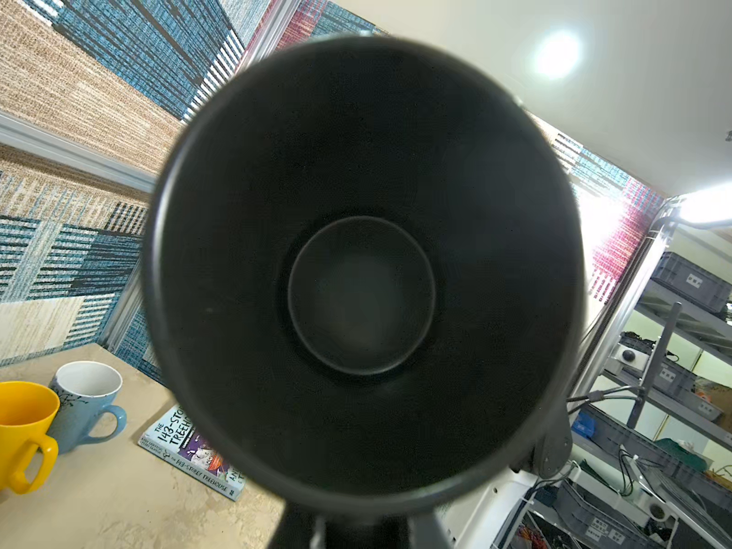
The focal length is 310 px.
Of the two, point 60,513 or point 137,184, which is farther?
point 137,184

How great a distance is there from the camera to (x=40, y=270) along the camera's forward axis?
0.552 m

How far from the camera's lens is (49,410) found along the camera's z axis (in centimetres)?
42.3

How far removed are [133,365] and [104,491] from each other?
1.271ft

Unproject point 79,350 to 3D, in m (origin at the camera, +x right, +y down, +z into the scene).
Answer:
(-0.612, 0.152, 0.673)

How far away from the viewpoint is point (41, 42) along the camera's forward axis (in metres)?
0.391

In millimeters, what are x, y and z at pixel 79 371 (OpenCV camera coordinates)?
(-443, 141, 488)

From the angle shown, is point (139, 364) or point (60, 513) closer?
point (60, 513)

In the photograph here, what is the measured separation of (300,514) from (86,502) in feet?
1.895

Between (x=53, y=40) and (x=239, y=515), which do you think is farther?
(x=239, y=515)

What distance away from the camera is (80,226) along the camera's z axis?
0.577 m

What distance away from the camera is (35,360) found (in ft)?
1.951

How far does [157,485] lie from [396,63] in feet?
2.183

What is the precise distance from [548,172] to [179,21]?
2.361 feet

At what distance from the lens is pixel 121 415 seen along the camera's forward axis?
474 millimetres

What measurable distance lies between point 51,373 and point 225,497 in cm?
39.1

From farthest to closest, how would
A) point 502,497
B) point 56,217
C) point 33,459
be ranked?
point 56,217 > point 33,459 > point 502,497

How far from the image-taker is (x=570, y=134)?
2.293 feet

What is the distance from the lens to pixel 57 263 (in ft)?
1.880

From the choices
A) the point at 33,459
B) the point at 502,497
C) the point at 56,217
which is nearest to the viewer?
the point at 502,497

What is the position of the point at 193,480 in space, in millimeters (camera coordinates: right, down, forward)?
(-300, 334, 550)

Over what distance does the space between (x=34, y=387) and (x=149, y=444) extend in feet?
0.641

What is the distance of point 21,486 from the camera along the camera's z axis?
39.0cm
